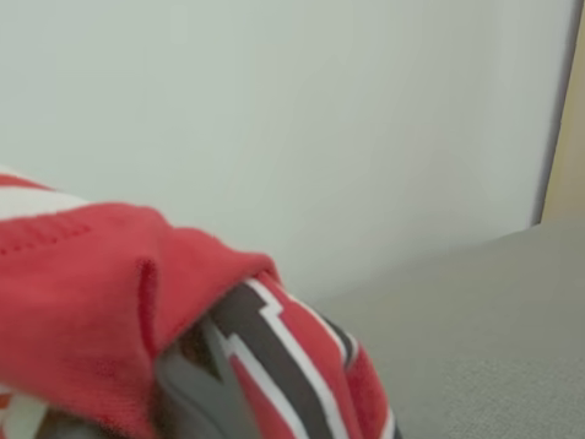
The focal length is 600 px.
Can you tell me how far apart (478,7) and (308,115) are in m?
0.483

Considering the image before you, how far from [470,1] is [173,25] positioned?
67.1 cm

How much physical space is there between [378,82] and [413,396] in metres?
0.534

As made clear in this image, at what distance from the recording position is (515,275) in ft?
2.706

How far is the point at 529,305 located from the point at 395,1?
475 mm

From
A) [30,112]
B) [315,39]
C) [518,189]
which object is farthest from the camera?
[518,189]

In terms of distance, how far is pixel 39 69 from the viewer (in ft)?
1.646

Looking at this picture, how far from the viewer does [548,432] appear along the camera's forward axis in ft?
1.712

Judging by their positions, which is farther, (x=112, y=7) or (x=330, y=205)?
(x=330, y=205)

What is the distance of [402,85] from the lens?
3.334ft

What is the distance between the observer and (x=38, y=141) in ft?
1.698

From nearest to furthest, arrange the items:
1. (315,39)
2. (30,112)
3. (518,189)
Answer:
(30,112) → (315,39) → (518,189)

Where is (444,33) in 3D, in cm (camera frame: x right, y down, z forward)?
(23.8, -30.2, 108.1)

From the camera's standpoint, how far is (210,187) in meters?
0.725

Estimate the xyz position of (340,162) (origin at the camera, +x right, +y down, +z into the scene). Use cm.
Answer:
(6.5, -8.3, 93.4)

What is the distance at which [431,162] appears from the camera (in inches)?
45.59

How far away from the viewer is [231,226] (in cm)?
76.3

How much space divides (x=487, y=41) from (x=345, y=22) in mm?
457

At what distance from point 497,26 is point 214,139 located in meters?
0.738

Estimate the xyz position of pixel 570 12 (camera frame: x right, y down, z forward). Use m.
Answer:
(0.518, -0.395, 1.319)

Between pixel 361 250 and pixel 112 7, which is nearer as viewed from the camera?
pixel 112 7

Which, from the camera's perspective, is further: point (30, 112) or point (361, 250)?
point (361, 250)

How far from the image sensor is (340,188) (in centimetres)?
95.2
